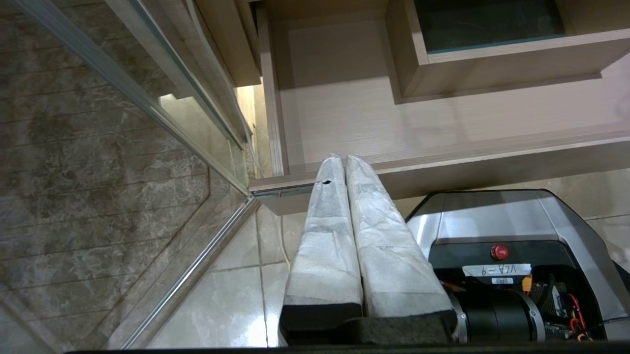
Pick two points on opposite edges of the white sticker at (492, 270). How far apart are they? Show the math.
Actual size: about 12.1 cm
Endpoints: (463, 271), (530, 269)
Apparent size = sqrt((530 - 463)^2 + (271 - 269)^2) = 67 px
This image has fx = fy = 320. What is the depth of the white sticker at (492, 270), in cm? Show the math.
Depth = focal length * actual size / apparent size = 320 * 12.1 / 67 = 57.8 cm
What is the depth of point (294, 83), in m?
0.63
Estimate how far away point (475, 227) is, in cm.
58.3
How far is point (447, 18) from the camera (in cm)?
70.5
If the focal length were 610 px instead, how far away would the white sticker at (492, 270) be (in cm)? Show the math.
Depth = focal length * actual size / apparent size = 610 * 12.1 / 67 = 110.2 cm
